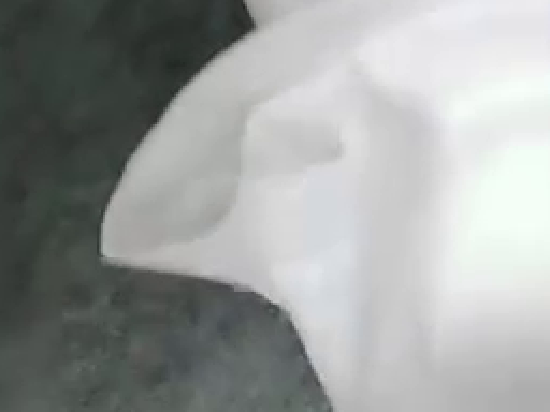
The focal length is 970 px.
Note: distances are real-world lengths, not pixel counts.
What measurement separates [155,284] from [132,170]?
0.023 meters

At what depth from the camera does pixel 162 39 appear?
125 mm

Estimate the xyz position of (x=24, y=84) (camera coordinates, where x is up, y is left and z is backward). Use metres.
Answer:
(0.015, 0.032, -0.131)

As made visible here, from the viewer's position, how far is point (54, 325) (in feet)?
0.513

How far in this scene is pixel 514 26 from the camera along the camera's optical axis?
0.118 m

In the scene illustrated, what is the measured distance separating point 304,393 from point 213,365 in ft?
0.052

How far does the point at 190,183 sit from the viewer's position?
0.135m

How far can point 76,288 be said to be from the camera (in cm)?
15.1

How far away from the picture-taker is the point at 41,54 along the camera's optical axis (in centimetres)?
12.8

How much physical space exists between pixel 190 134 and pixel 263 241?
0.018m

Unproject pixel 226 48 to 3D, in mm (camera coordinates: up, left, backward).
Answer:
(19, 6, -124)

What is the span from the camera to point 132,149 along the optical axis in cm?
13.4

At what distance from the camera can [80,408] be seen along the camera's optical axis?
6.61 inches

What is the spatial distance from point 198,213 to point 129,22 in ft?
0.090

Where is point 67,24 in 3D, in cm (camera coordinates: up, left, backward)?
(2.2, 2.5, -12.6)

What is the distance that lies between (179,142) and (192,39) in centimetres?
1.5

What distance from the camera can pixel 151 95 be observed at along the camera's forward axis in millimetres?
129
